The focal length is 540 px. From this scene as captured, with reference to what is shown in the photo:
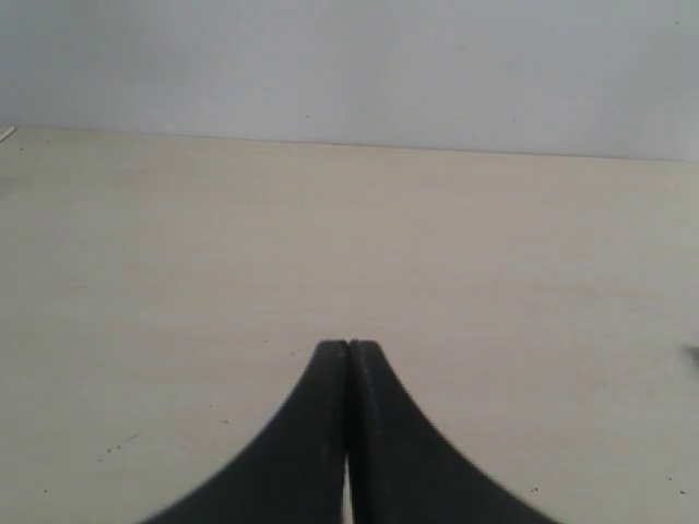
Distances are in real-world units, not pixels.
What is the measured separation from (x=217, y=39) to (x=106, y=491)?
44.6cm

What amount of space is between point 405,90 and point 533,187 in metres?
0.176

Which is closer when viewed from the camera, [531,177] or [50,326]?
[50,326]

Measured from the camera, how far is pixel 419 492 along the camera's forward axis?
0.064 metres

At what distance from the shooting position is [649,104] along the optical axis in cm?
60.5

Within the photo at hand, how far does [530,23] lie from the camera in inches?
21.74

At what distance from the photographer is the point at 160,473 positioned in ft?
0.959

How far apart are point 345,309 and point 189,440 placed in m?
0.146

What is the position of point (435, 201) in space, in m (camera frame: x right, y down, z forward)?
(0.090, -0.037, 0.549)

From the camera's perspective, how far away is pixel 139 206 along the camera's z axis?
51.5 cm

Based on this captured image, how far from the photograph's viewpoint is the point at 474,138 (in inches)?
25.02

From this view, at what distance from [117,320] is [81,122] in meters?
0.349

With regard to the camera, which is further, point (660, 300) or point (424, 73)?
point (424, 73)

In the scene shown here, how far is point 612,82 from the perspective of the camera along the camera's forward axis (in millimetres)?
589

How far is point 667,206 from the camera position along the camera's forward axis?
1.832ft

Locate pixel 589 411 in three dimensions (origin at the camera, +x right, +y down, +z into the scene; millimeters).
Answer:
(151, 109, 340)

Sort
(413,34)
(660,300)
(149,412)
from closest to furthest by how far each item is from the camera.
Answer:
(149,412) → (660,300) → (413,34)

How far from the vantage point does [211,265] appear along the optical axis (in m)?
0.445

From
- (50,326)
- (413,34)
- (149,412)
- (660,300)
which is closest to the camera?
(149,412)

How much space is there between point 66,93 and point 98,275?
11.56 inches

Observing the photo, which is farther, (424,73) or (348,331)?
(424,73)

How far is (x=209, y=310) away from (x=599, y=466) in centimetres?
27.3

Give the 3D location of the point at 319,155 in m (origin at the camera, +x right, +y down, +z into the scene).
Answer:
(-0.033, -0.096, 0.625)
